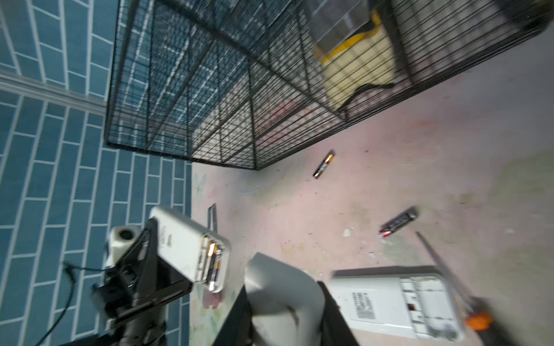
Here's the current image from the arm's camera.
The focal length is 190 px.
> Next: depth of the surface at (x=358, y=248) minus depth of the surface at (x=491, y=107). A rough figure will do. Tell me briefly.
The surface at (x=358, y=248) is farther by 74 mm.
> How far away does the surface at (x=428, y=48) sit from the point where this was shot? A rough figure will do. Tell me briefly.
It's 220 mm away.
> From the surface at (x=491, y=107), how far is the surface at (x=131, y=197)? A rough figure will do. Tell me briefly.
I get 812 mm.
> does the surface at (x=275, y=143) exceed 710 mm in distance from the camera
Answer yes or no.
no
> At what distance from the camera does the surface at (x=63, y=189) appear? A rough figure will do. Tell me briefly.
Close to 522 mm.
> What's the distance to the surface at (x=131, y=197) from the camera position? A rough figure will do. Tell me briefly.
Close to 620 mm.
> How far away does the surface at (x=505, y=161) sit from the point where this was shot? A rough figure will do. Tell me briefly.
It's 172 mm away.
